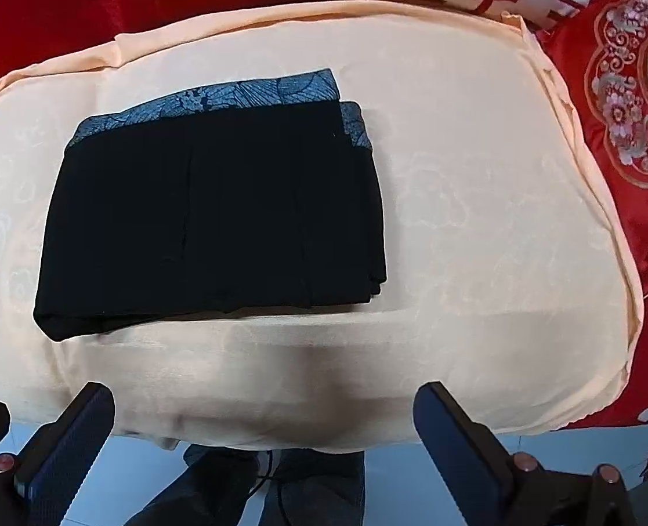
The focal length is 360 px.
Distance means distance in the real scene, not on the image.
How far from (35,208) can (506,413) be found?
0.613m

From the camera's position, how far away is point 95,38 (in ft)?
1.215

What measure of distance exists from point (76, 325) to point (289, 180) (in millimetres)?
229

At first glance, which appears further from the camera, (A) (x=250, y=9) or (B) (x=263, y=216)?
(A) (x=250, y=9)

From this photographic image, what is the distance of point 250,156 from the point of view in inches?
10.33

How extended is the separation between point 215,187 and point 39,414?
0.374 m

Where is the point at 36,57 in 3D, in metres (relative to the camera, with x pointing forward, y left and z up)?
(0.356, 0.431, 0.343)

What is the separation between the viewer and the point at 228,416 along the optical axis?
323 millimetres

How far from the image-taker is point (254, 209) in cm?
25.3

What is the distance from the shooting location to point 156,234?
0.812 feet

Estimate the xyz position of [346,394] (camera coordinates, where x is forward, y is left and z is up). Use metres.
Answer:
(0.324, -0.024, -0.123)

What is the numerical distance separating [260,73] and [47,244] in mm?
294

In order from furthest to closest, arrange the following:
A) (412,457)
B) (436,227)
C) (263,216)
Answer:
(412,457), (436,227), (263,216)

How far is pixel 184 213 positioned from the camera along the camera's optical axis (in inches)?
9.88

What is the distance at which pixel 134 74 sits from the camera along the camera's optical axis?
374mm

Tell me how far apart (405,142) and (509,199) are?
0.129 metres

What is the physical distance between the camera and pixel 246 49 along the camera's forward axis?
1.230 ft

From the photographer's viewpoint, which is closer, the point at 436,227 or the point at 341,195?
the point at 341,195

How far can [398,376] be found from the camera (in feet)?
1.062

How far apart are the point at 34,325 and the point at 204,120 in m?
0.308

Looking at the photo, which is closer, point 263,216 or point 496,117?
point 263,216

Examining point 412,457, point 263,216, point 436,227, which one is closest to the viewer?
point 263,216

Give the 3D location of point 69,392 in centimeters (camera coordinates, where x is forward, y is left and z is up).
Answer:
(31.3, 28.6, -14.8)
